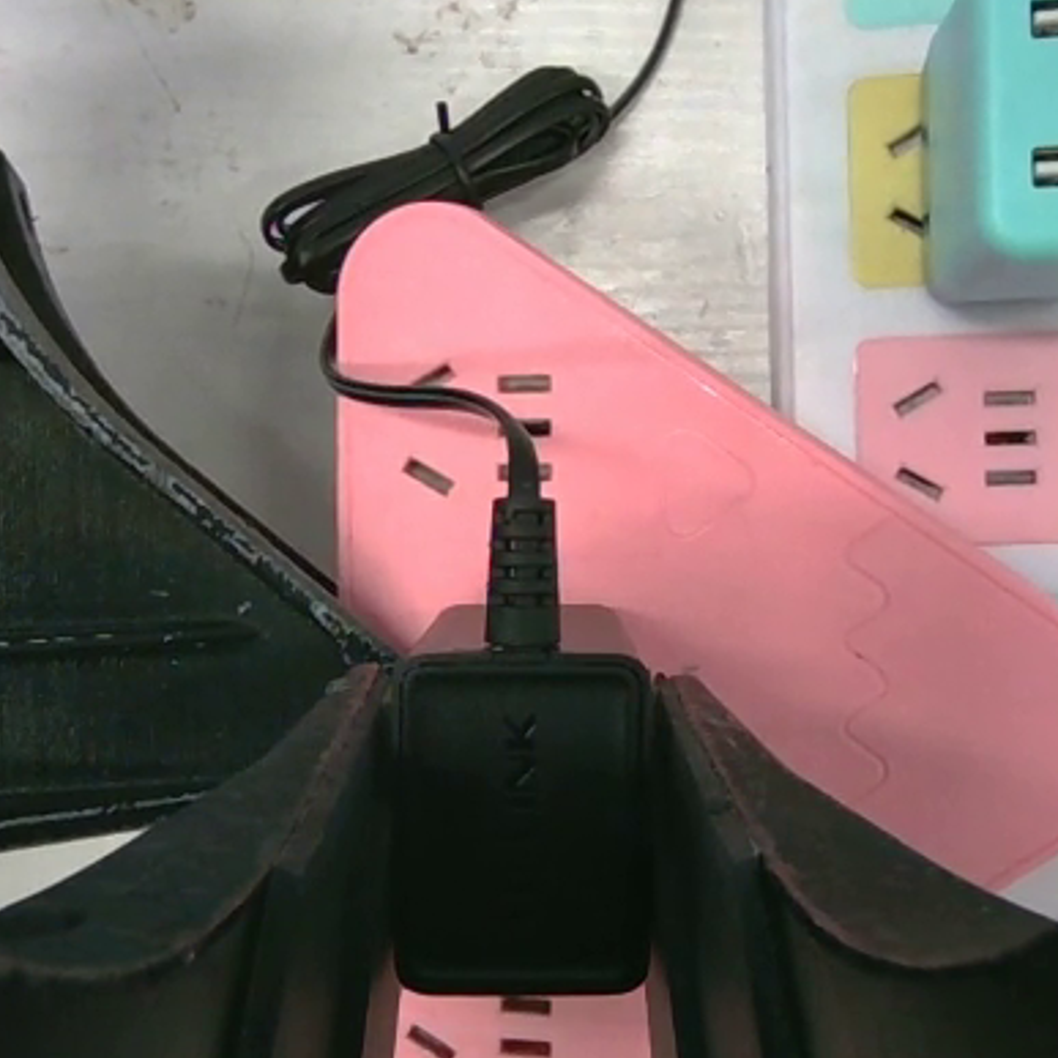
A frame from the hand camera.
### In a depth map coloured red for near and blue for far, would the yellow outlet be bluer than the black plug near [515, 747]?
Yes.

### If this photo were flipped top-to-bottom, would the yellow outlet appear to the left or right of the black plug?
Right.

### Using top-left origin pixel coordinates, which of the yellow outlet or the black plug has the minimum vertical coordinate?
The yellow outlet.

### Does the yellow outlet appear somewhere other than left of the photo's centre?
Yes.

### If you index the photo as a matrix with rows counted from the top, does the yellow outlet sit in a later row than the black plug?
No.

